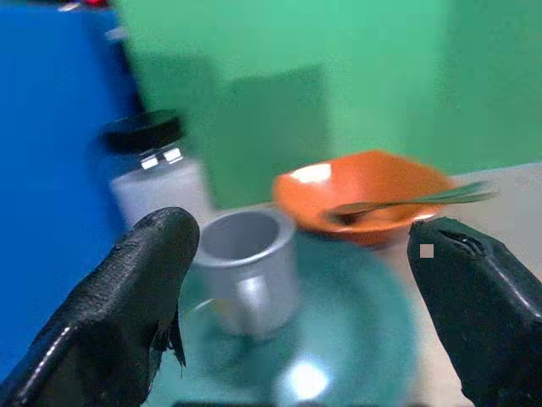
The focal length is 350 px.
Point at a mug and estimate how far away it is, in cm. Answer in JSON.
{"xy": [246, 260], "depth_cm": 24.6}
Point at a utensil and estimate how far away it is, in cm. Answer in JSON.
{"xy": [347, 214], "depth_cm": 41.6}
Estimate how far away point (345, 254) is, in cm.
32.4
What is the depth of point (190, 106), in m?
0.444
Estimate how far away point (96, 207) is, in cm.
39.4
